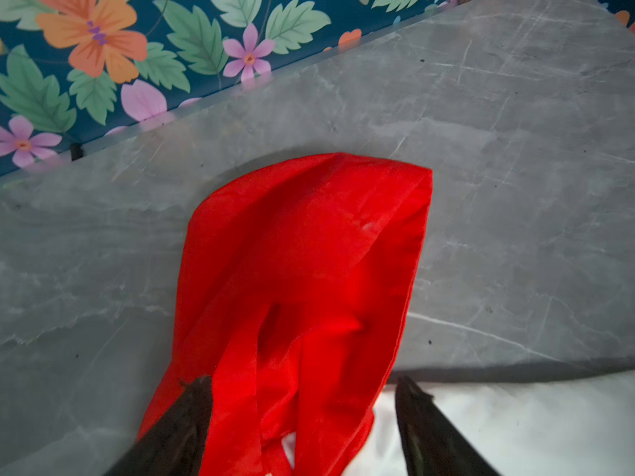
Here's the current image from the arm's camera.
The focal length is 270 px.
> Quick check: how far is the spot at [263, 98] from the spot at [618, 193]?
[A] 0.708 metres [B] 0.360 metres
B
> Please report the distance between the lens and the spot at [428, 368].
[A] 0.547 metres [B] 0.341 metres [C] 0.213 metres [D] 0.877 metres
C
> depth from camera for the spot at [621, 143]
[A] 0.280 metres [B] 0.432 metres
A
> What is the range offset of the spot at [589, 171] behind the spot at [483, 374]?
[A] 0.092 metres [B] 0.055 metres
B
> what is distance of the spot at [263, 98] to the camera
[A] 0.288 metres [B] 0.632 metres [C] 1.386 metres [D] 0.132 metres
A
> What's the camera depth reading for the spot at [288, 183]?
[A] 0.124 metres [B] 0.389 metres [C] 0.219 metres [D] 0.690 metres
C
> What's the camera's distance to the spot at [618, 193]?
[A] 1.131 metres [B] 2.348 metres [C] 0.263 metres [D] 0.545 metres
C
